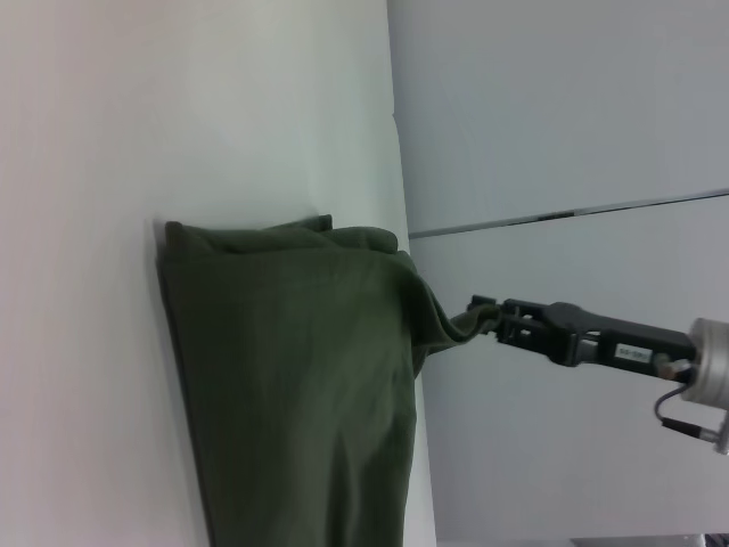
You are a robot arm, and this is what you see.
the spot at pixel (343, 158) z distance from camera: 59.0 cm.
measured depth of the spot at pixel (222, 261): 27.4 cm.
camera distance the spot at pixel (447, 131) minus the spot at pixel (203, 106): 55.0 cm.
the spot at pixel (568, 149) distance from viewpoint: 83.9 cm.
the spot at pixel (384, 410) z-depth: 38.5 cm.
